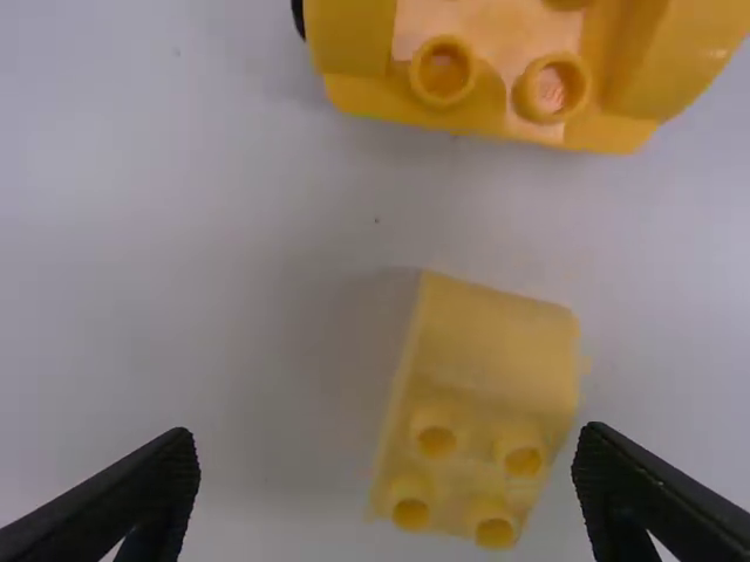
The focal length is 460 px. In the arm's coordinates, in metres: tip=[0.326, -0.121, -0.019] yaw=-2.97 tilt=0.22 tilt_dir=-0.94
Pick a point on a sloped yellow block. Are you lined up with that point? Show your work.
Sloped yellow block: pixel (481, 388)
Spot straight below the gripper: (387, 451)
Error right in the picture ≈ 0.018 m
Error up in the picture ≈ 0.019 m
Picture right, in the arm's axes = (cos(yaw), sin(yaw)) = (cos(-2.97), sin(-2.97)) = (-0.985, -0.171)
Picture up, in the arm's axes = (-sin(yaw), cos(yaw)) = (0.171, -0.985)
Move = error right × picture right + error up × picture up = 0.018 × (-0.985, -0.171) + 0.019 × (0.171, -0.985) = (-0.014, -0.022) m
New position = tip + move = (0.326, -0.121) + (-0.014, -0.022) = (0.312, -0.143) m
Length of the move = √((-0.014)² + (-0.022)²) = 0.026 m
Lined up (within 0.02 m)? 0.026 ≥ 0.02, so no
